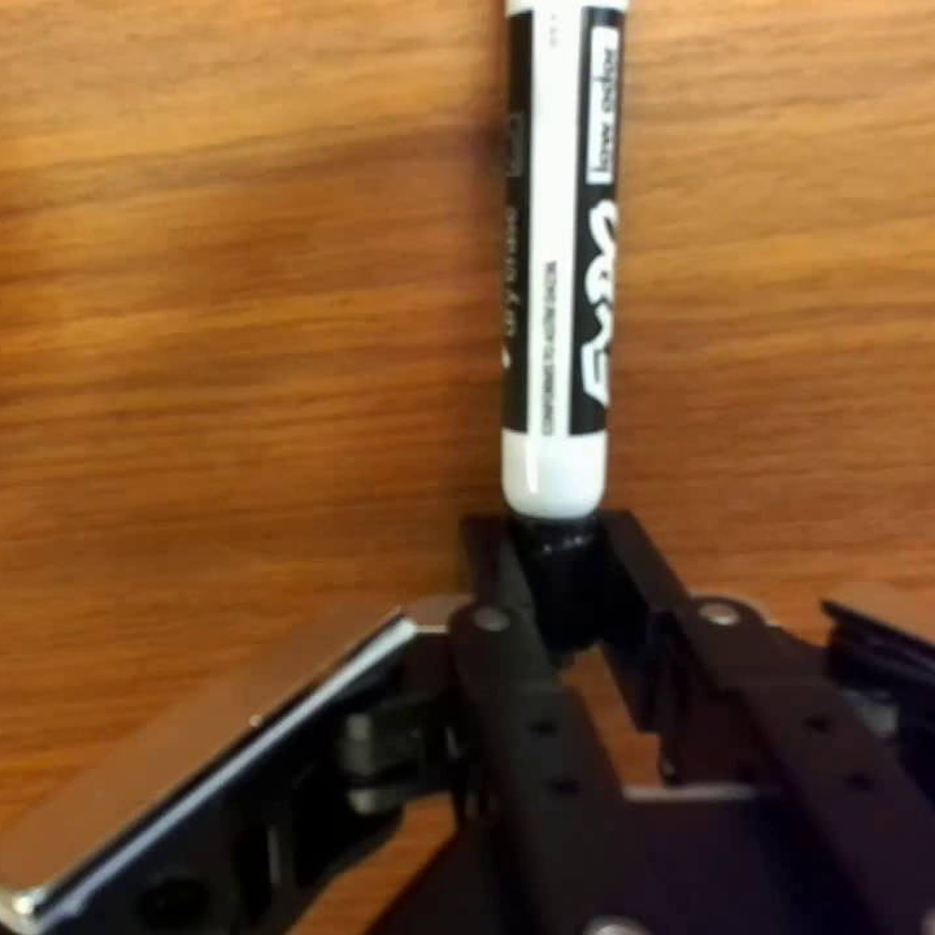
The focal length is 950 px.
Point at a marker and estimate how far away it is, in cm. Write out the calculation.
Pixel: (559, 261)
Edge pixels: (506, 261), (615, 262)
Span in pixels = sqrt((615 - 506)^2 + (262 - 261)^2) = 109 px
Real span: about 1.7 cm
Distance from the camera = focal length * real span / span in pixels = 950 * 1.7 / 109 = 14.8 cm
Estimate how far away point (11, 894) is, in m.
0.081
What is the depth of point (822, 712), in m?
0.098
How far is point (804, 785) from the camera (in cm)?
8.6
